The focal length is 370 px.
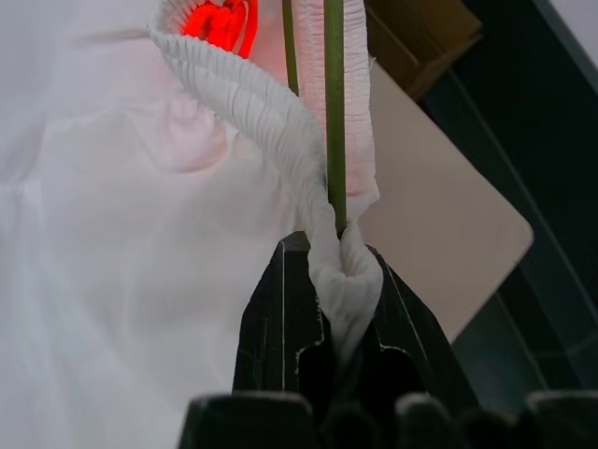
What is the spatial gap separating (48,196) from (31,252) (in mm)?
36

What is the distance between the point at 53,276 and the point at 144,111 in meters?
0.114

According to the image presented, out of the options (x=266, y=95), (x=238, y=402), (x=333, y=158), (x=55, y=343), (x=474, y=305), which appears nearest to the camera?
(x=238, y=402)

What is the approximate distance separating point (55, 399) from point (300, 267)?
19.1cm

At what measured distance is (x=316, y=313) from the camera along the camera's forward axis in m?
0.060

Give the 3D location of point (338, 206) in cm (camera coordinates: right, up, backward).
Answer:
(0.9, 0.4, -7.6)

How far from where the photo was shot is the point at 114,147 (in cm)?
24.3

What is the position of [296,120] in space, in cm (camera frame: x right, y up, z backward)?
(0.1, 2.8, -9.9)

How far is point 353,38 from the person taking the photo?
10.0 centimetres

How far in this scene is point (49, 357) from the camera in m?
0.194

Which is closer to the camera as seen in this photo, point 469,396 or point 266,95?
point 469,396

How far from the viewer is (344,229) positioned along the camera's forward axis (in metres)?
0.076

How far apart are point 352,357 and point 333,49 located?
0.176ft

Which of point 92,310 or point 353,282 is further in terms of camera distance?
point 92,310

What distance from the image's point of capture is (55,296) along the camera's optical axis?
0.205 m

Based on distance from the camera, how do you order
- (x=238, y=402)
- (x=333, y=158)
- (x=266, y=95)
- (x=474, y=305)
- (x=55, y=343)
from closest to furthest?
1. (x=238, y=402)
2. (x=333, y=158)
3. (x=266, y=95)
4. (x=55, y=343)
5. (x=474, y=305)

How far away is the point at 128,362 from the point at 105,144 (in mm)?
139

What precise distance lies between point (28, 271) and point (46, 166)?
0.068 m

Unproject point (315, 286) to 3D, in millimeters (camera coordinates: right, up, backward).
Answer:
(4, -11, -65)

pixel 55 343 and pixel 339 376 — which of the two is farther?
pixel 55 343

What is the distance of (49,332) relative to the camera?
0.652 ft

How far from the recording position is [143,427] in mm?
194

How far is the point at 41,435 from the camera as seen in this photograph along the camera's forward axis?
0.182 meters
